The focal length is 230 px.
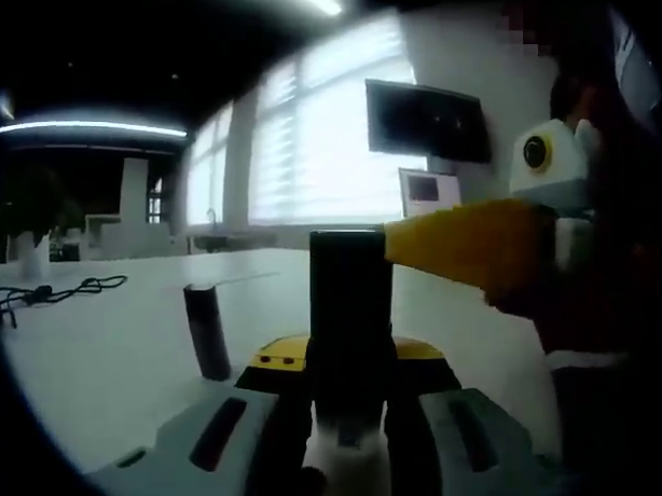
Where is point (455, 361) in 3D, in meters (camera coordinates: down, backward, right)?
(0.115, -0.184, 0.123)

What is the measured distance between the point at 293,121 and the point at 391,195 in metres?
1.129

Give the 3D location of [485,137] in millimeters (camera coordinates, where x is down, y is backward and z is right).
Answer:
(-551, -854, 772)

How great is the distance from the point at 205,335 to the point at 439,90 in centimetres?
122.8

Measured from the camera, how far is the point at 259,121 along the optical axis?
79.97 inches

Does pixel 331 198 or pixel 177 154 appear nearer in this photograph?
pixel 331 198

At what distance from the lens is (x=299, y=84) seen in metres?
1.680

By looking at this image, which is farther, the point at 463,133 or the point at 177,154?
the point at 177,154

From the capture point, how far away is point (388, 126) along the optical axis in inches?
34.45

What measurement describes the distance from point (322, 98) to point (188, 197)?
117.61 inches

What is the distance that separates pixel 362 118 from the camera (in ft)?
4.439

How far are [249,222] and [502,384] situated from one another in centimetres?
231.1

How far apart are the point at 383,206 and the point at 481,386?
1270mm

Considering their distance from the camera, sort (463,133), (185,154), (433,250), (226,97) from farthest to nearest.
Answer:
(185,154)
(226,97)
(463,133)
(433,250)

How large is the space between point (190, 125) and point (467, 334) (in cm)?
431.7

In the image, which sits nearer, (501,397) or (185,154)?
(501,397)

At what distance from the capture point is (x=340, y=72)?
1419mm

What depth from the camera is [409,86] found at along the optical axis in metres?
0.820

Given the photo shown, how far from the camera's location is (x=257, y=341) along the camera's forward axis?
0.243m

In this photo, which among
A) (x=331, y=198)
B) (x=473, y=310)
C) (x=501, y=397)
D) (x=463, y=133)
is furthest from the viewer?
(x=331, y=198)

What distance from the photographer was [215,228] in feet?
8.798

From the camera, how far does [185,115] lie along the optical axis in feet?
9.011

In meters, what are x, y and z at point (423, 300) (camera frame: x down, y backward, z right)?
(0.094, -0.375, 0.162)
